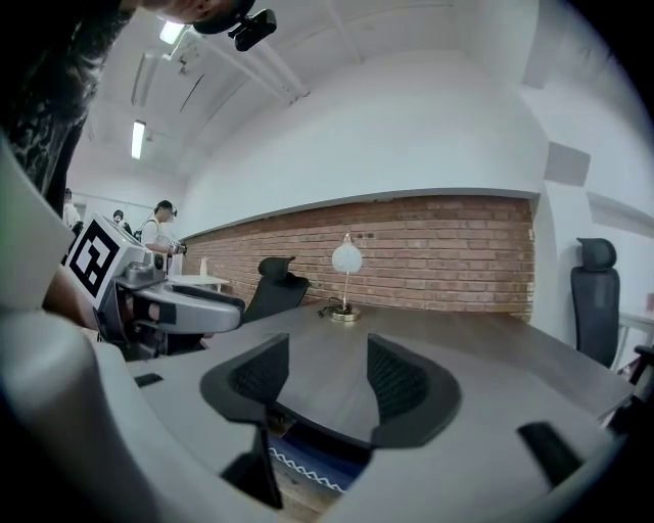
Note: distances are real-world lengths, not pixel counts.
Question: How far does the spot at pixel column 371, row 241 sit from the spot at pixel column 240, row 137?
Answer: roughly 222.2 centimeters

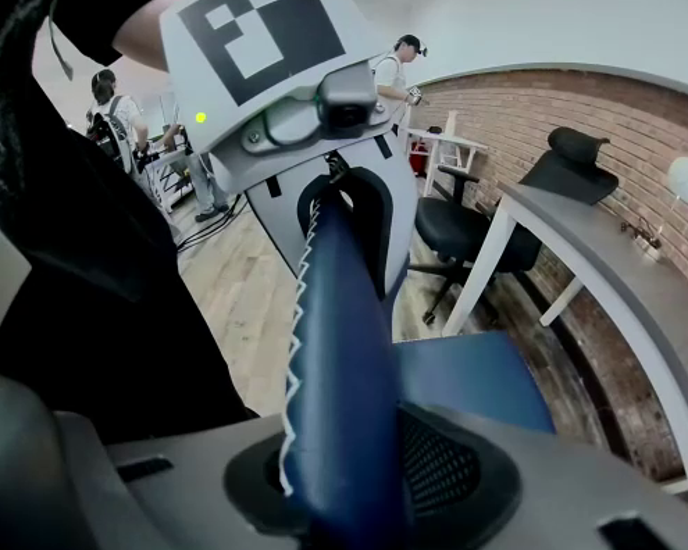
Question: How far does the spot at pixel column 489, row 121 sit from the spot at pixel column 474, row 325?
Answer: roughly 173.5 centimeters

